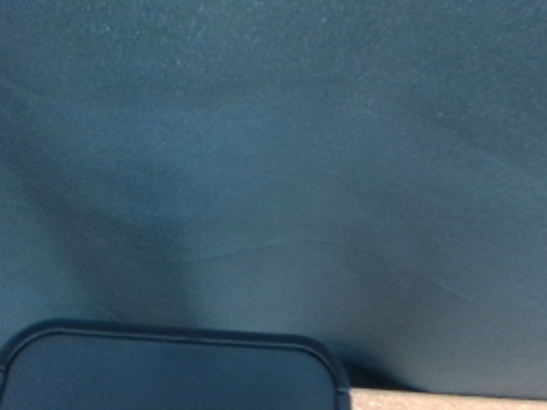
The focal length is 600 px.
Query: I'm checking: point (30,311) further than 24 centimeters from the camera?
Result: Yes.
Query: Camera distance of point (215,24) (cm)?
Result: 22.4
Query: Say the depth of point (47,338). Answer in cm.
Result: 20.5
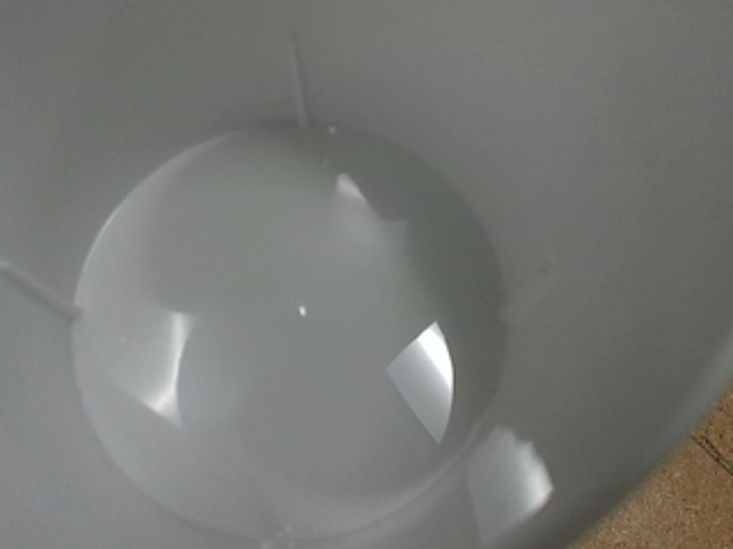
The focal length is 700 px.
Query: I'm checking: point (708,440) further than 15 centimeters from the camera?
Result: Yes.
Query: Camera distance of point (708,474) (cm)?
Result: 35.8
Query: Say the depth of point (644,529). Answer in cm.
Result: 35.0
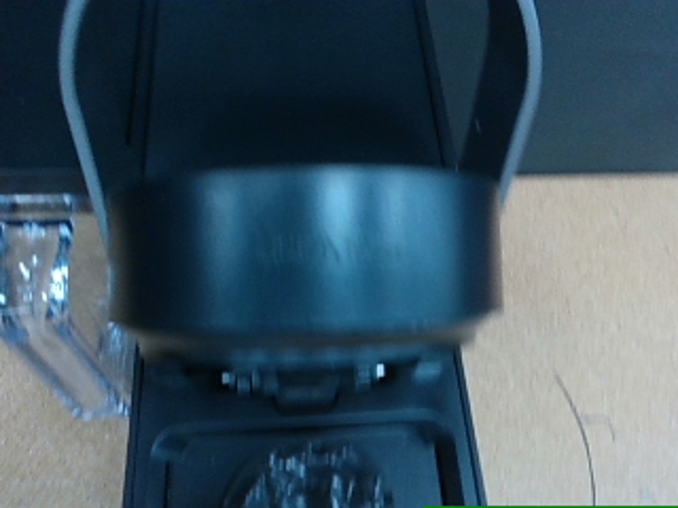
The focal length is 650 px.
Query: I'm checking: point (62,386) further than 60 centimeters from the camera?
Result: No.
Query: Camera distance of point (437,223) (cm)?
Result: 14.4
Query: Say the depth of point (312,477). Answer in cm.
Result: 21.8
